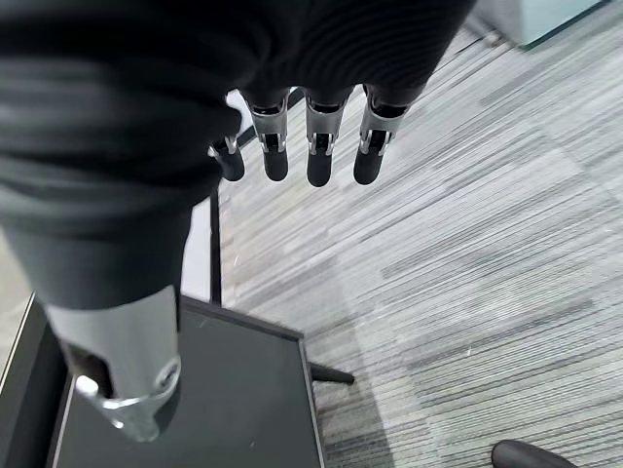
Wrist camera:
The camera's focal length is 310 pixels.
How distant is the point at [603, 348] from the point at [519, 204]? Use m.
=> 0.283m or so.
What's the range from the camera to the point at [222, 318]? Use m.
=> Roughly 0.387m.
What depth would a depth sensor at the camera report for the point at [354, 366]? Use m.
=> Looks like 0.677m.
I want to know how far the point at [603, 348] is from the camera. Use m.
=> Roughly 0.455m.
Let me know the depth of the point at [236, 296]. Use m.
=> That's 1.010m.
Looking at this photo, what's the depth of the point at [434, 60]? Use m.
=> I'd estimate 0.091m.
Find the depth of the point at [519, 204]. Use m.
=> Close to 0.604m.
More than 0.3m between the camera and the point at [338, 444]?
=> Yes.
